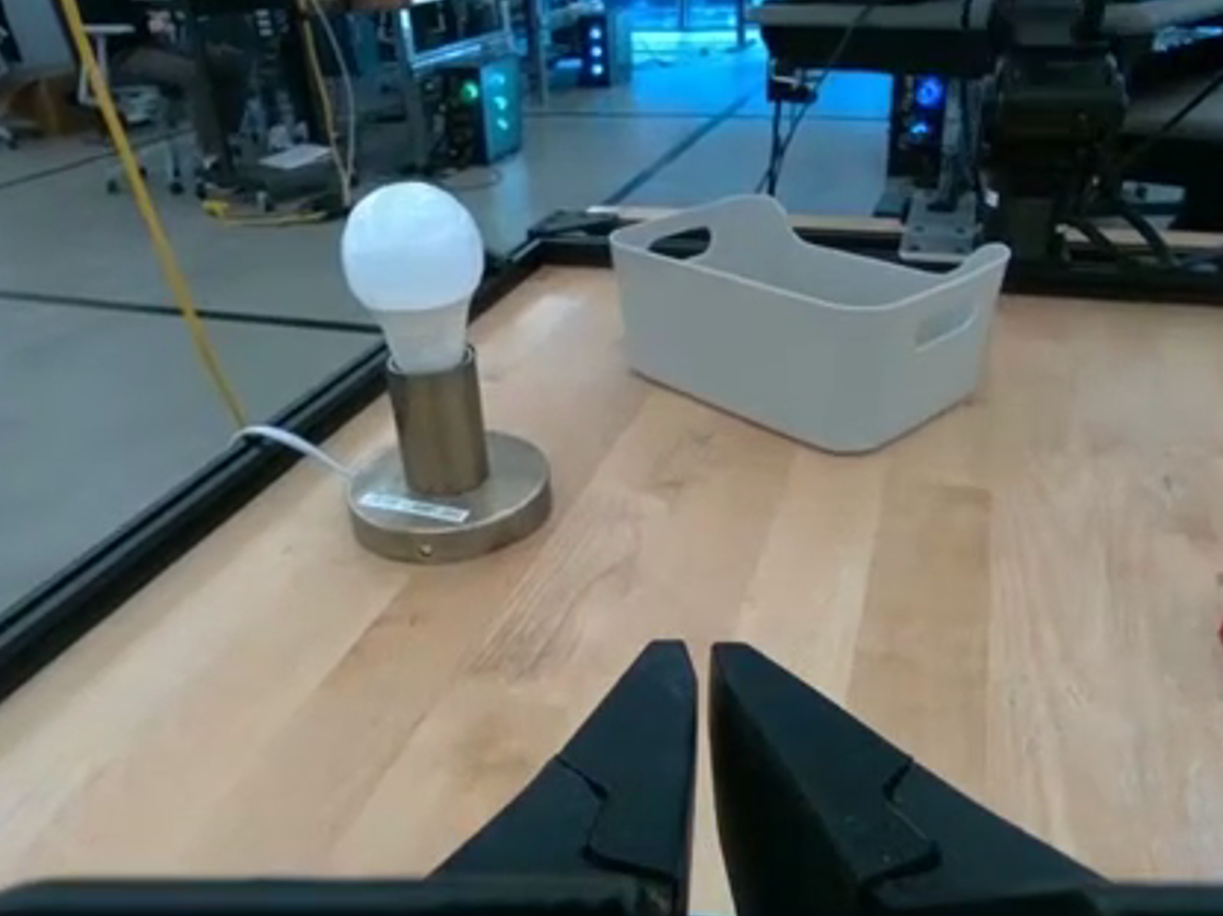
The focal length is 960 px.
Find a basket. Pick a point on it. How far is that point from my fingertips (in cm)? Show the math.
Where the fingertips would meet: at (694, 674), depth ≈ 11.0 cm
Basket: at (823, 340), depth ≈ 46.9 cm
Ahead = object depth - fingertip depth = 46.9 - 11.0 = 35.9 cm
Right of the fingertips ≈ 9.7 cm
Down from the fingertips ≈ -10.1 cm
Total distance = √(ahead² + right² + down²) = √(35.9² + 9.7² + (-10.1)²) = 38.5 cm
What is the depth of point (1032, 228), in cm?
67.1
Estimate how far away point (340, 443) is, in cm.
53.8
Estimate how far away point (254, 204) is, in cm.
406.4
